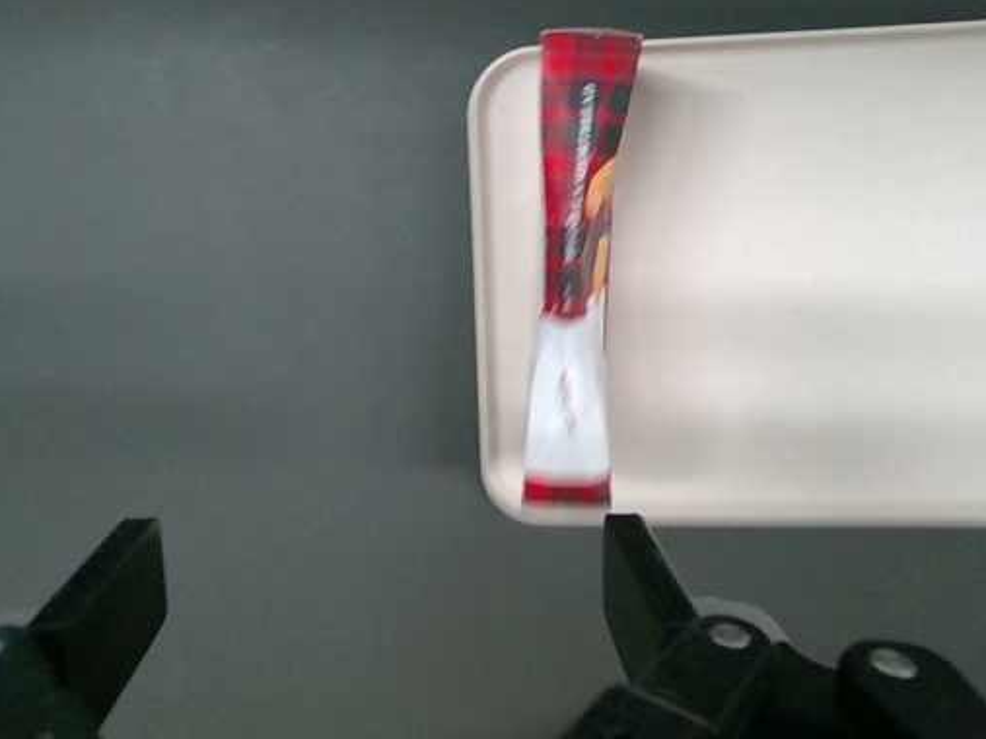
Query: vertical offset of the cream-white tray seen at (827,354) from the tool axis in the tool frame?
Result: Go 2.7 cm down.
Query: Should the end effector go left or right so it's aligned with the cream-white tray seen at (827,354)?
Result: Looks like right.
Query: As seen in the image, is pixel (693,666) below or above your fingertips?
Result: In the image, pixel (693,666) is below the fingertips.
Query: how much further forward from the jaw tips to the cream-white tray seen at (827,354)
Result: Approximately 24.0 cm.
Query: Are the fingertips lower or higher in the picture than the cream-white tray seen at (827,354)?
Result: The fingertips are lower in the picture.
